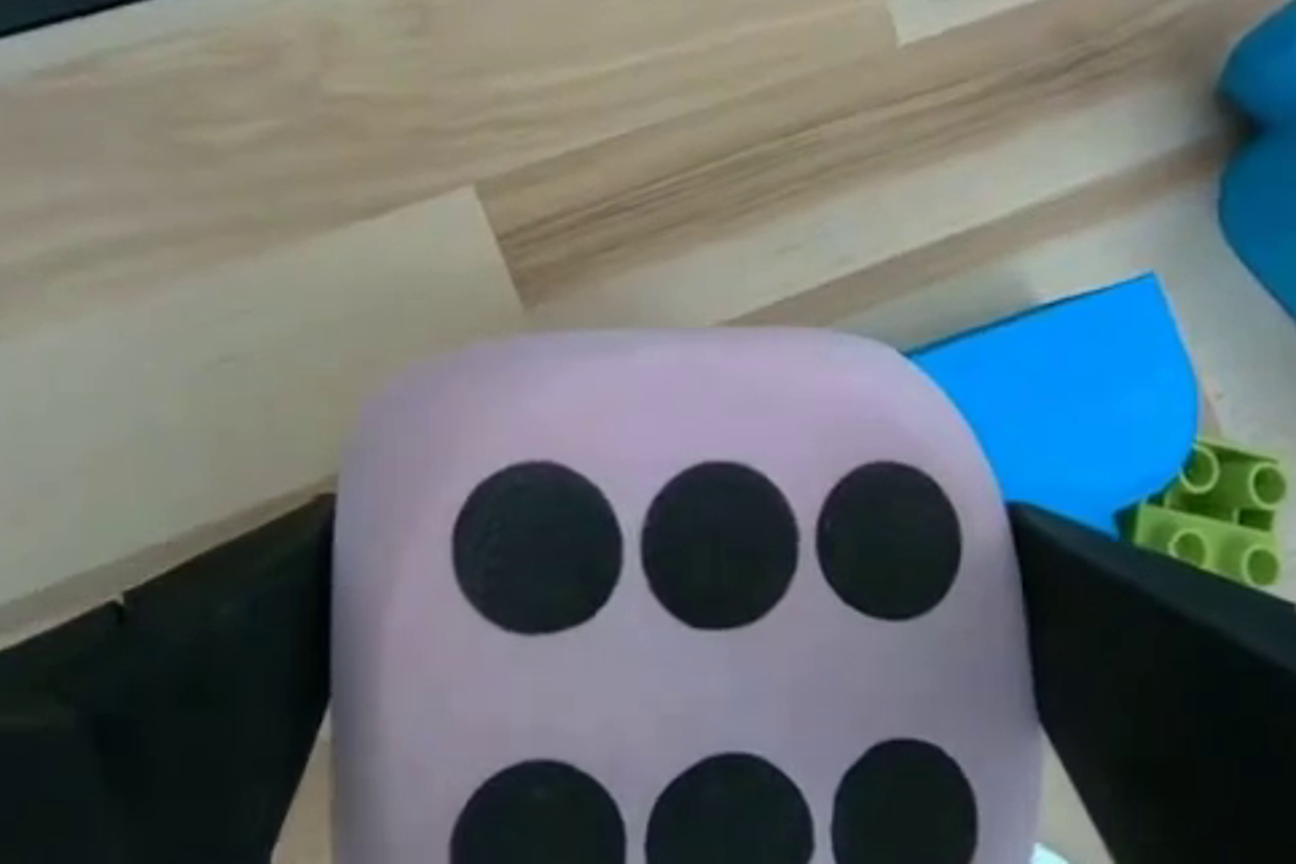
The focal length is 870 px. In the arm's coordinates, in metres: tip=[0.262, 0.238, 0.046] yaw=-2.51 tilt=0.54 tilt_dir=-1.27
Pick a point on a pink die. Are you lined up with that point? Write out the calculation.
Pink die: at (682, 666)
Going straight down, the gripper lands at: (680, 532)
Gap right in the image ≈ -0.007 m
Gap up in the image ≈ -0.012 m
Image right, in the arm's axes = (cos(yaw), sin(yaw)) = (cos(-2.51), sin(-2.51)) = (-0.807, -0.590)
Image up, in the arm's axes = (-sin(yaw), cos(yaw)) = (0.590, -0.807)
Move = gap right × image right + gap up × image up = -0.007 × (-0.807, -0.590) + (-0.012) × (0.590, -0.807) = (-0.001, 0.014) m
Goal = tip + move = (0.262, 0.238) + (-0.001, 0.014) = (0.261, 0.252) m
Length of the move = √((-0.001)² + 0.014²) = 0.014 m
Lined up (within 0.02 m)? 0.014 < 0.02, so yes
